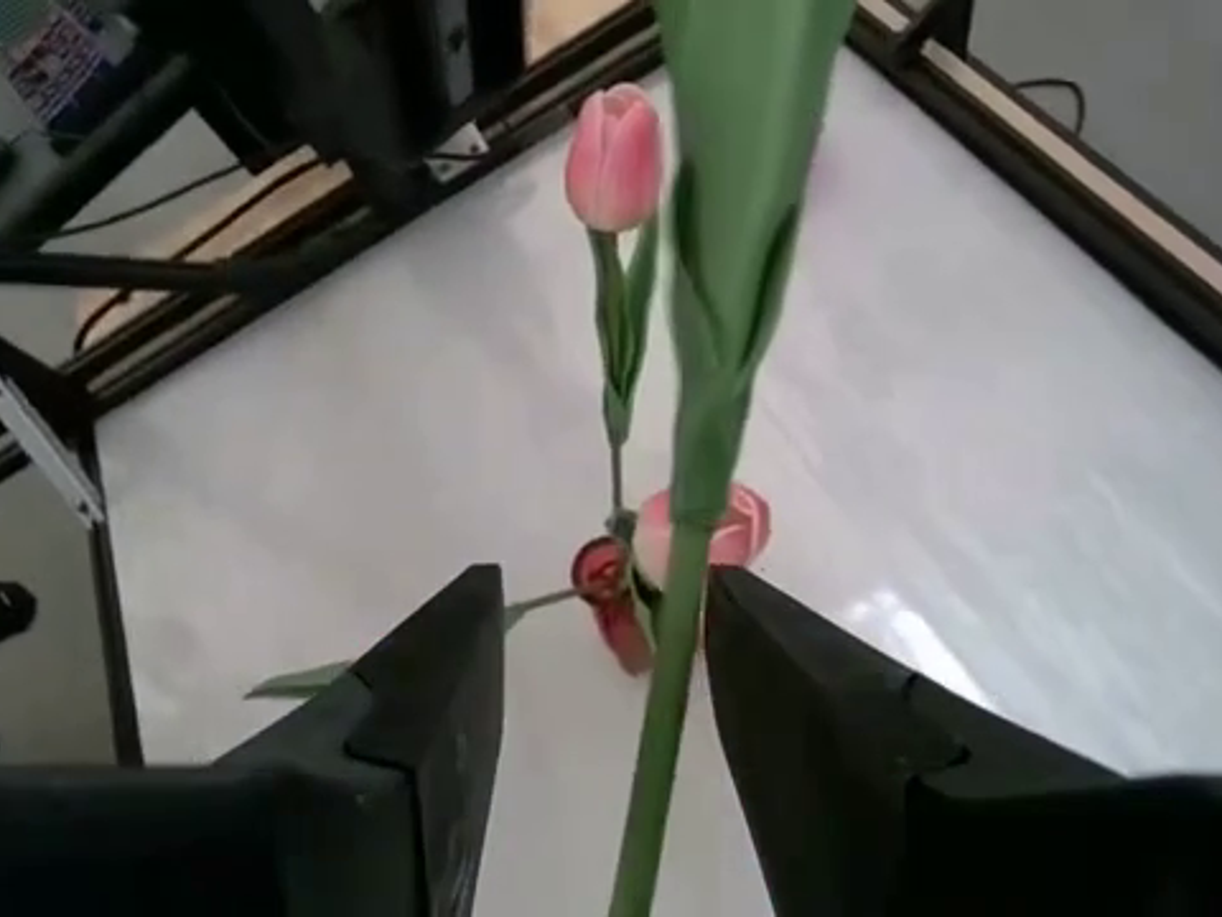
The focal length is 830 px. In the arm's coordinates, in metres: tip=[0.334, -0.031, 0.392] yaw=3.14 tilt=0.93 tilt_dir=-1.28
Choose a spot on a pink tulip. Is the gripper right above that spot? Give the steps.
Pink tulip: pixel (614, 151)
Where the gripper would land: (820, 845)
Error right in the picture ≈ -0.011 m
Error up in the picture ≈ 0.179 m
Picture right, in the arm's axes = (cos(yaw), sin(yaw)) = (cos(3.14), sin(3.14)) = (-1.000, 0.002)
Picture up, in the arm's axes = (-sin(yaw), cos(yaw)) = (-0.002, -1.000)
Move = error right · picture right + error up · picture up = -0.011 · (-1.000, 0.002) + 0.179 · (-0.002, -1.000) = (0.011, -0.179) m
Target = tip + move = (0.334, -0.031) + (0.011, -0.179) = (0.345, -0.210) m
Length of the move = √(0.011² + (-0.179)²) = 0.179 m
Lined up (within 0.02 m)? 0.179 ≥ 0.02, so no
